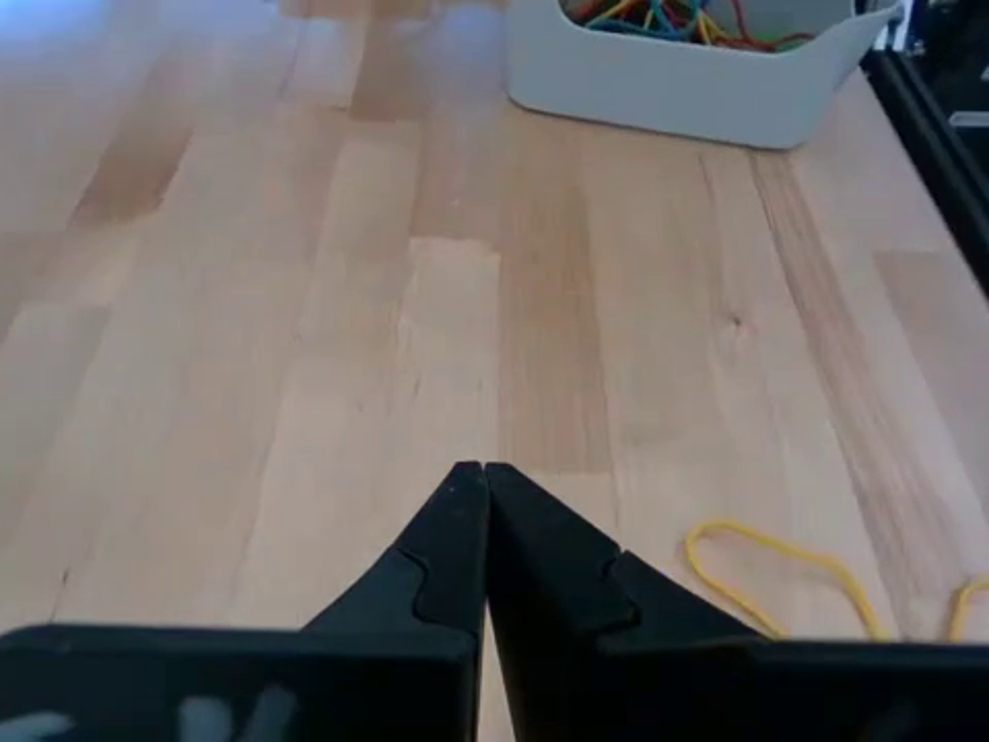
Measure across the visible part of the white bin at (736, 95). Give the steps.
Physical size ≈ 17.6 cm
Edge pixels: (509, 74), (847, 74)
Apparent size = 847 - 509 = 338 px
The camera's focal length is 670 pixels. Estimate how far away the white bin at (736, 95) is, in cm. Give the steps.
Distance from the camera = focal length × physical size / apparent size = 670 × 17.6 / 338 = 34.9 cm
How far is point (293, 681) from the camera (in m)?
0.035
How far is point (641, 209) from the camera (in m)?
0.358
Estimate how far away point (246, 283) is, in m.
0.333
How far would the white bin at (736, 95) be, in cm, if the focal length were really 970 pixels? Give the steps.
Distance from the camera = focal length × physical size / apparent size = 970 × 17.6 / 338 = 50.5 cm
